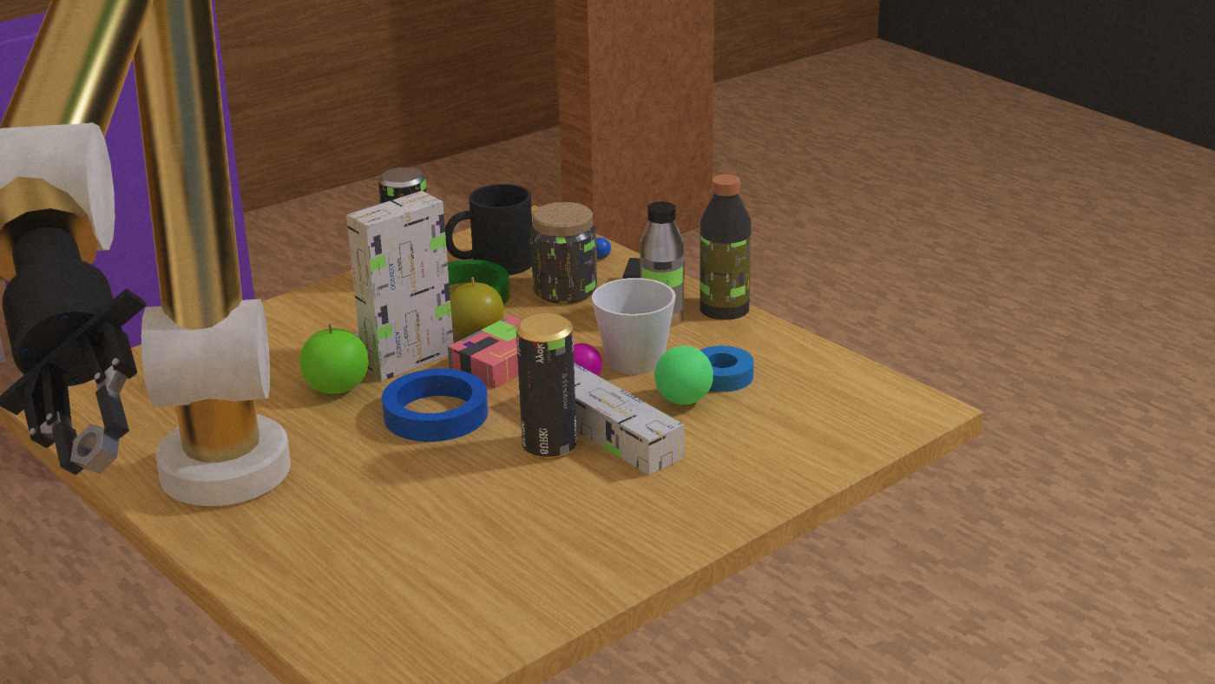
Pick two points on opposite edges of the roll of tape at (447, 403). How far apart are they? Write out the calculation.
True size ≈ 10.2 cm
Opposite edges: (383, 408), (487, 401)
Apparent size = √((487 - 383)² + (408 - 401)²) = 104 px
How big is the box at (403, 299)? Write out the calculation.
True size ≈ 18.4 cm
Opposite edges: (393, 200), (411, 369)
Apparent size = √((411 - 393)² + (369 - 200)²) = 170 px
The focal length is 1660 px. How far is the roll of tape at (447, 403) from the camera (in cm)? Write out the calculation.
Distance = focal length · true size / apparent size = 1660 · 10.2 / 104 = 162.8 cm
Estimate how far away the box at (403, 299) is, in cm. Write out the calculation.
Distance = focal length · true size / apparent size = 1660 · 18.4 / 170 = 179.7 cm
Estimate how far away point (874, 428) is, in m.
1.632
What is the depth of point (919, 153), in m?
4.519
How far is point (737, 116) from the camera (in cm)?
479.8
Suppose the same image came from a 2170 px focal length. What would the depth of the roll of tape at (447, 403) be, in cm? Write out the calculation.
Distance = focal length · true size / apparent size = 2170 · 10.2 / 104 = 212.8 cm
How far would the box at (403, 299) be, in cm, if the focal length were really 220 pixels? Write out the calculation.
Distance = focal length · true size / apparent size = 220 · 18.4 / 170 = 23.8 cm
